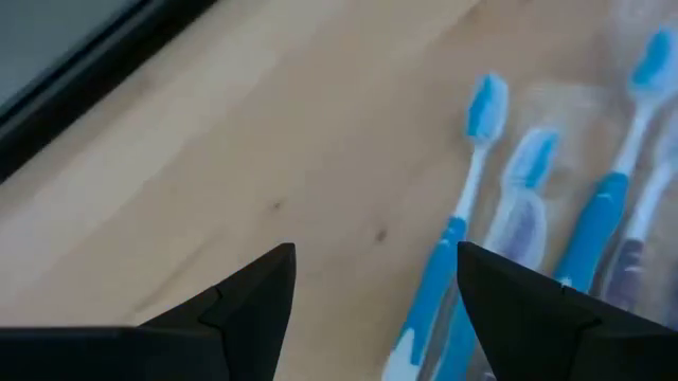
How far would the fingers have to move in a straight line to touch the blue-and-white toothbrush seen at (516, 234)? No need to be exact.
6 cm
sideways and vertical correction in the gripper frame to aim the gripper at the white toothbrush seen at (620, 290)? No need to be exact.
9 cm to the right / 2 cm down
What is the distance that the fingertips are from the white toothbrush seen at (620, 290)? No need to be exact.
10 cm
